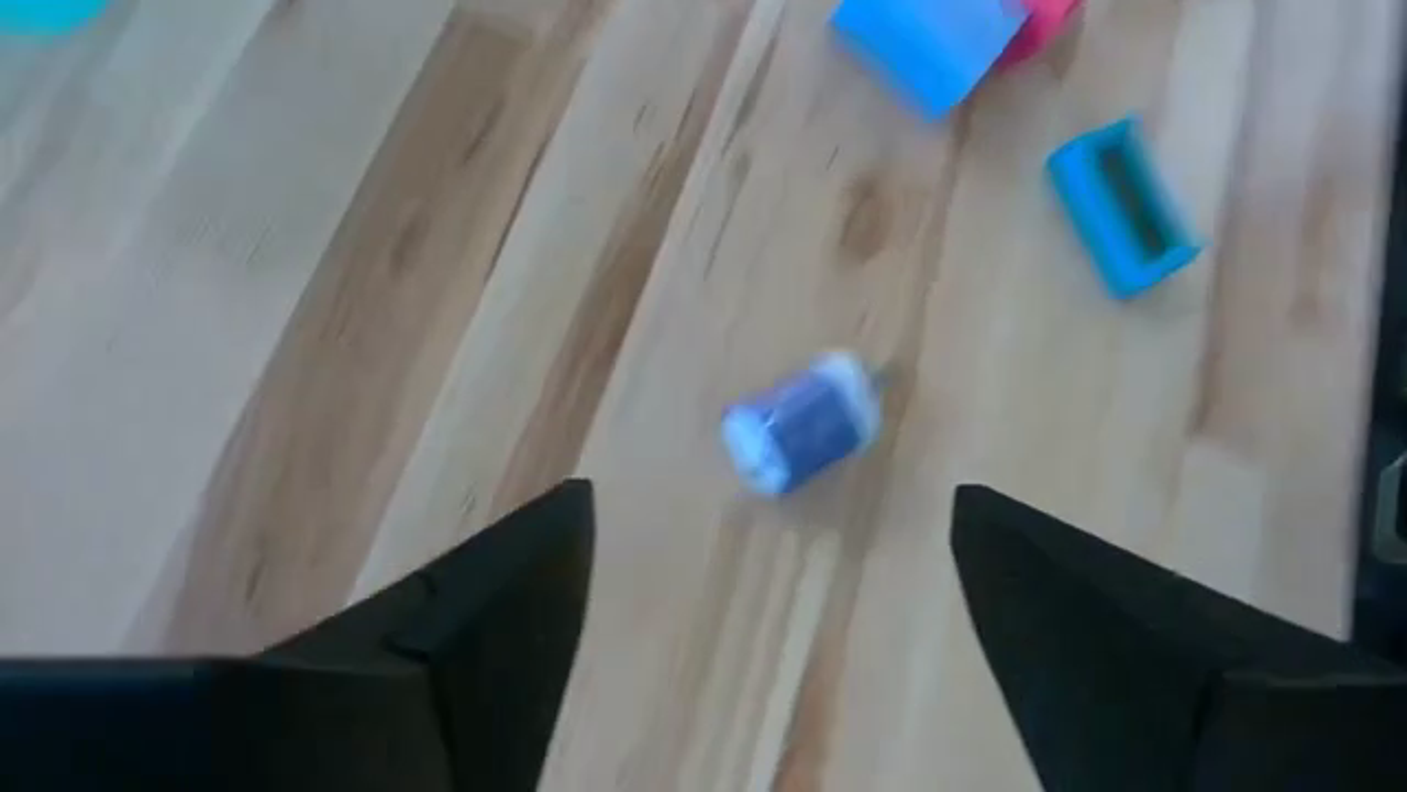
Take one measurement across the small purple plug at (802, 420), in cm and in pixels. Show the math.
Real size ≈ 2.9 cm
Edge pixels: (779, 380), (828, 466)
Apparent size = √((828 − 779)² + (466 − 380)²) = 99 px
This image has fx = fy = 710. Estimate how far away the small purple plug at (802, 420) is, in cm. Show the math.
Depth = focal length × real size ÷ apparent size = 710 × 2.9 ÷ 99 = 20.8 cm
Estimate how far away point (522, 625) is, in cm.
7.6
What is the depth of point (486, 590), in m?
0.071
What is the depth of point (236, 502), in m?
0.183
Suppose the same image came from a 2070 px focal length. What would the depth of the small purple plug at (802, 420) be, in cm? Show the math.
Depth = focal length × real size ÷ apparent size = 2070 × 2.9 ÷ 99 = 60.6 cm
